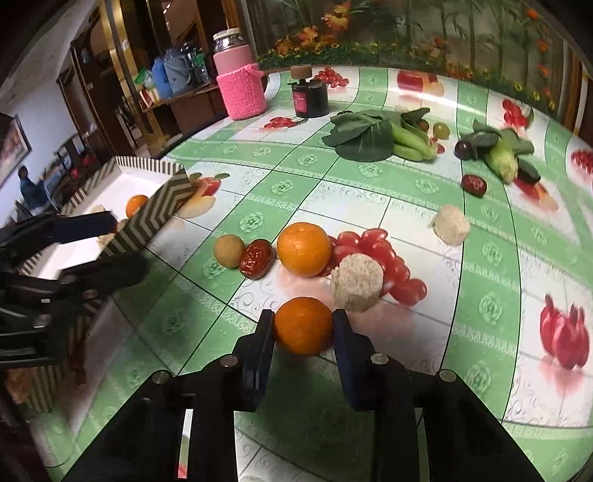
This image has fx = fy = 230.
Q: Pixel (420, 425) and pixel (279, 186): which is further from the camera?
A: pixel (279, 186)
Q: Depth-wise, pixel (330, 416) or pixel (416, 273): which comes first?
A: pixel (330, 416)
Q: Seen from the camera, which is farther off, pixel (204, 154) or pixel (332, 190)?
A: pixel (204, 154)
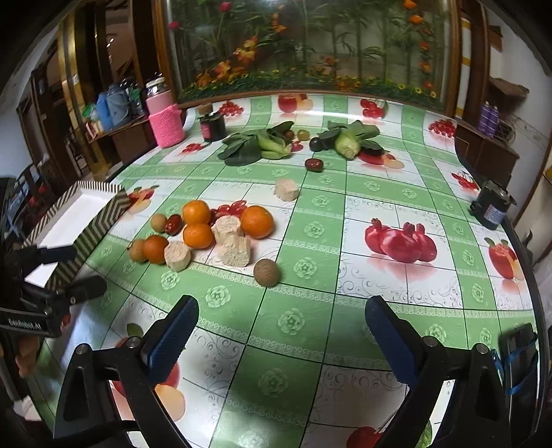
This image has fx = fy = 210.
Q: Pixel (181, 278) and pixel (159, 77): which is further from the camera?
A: pixel (159, 77)
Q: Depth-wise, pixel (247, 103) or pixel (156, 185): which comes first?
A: pixel (156, 185)
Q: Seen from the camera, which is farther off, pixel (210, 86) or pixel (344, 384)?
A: pixel (210, 86)
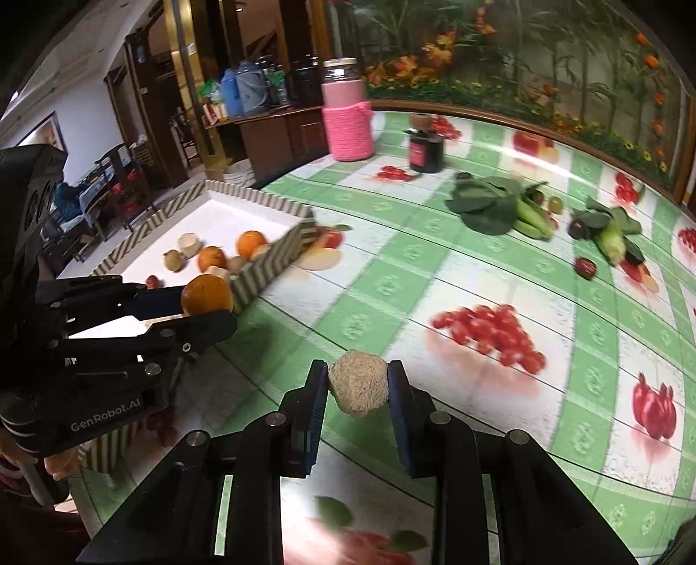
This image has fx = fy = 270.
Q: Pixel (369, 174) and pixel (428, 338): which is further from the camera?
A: pixel (369, 174)
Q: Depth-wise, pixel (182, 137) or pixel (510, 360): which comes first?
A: pixel (510, 360)
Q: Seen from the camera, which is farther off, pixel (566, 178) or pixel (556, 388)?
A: pixel (566, 178)
